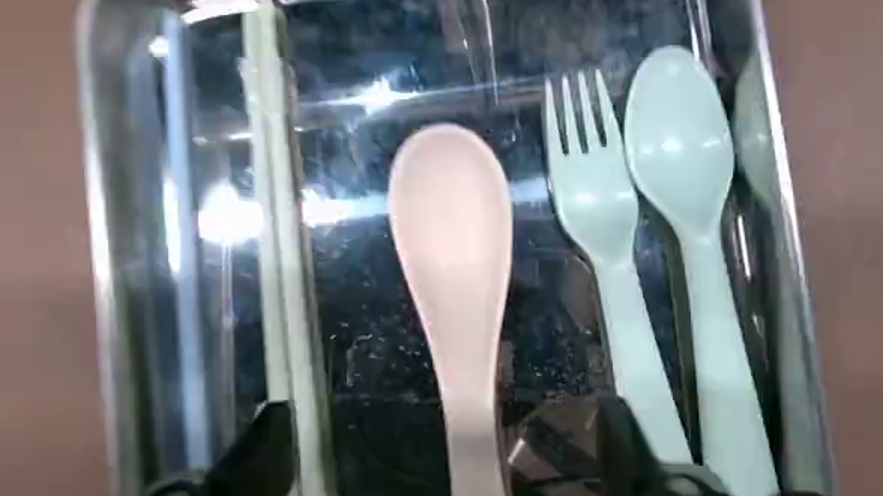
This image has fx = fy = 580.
In 3D, how far are the fingertips from the fork at (602, 217)? Answer in cm. Format: JSON
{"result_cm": 7.1}
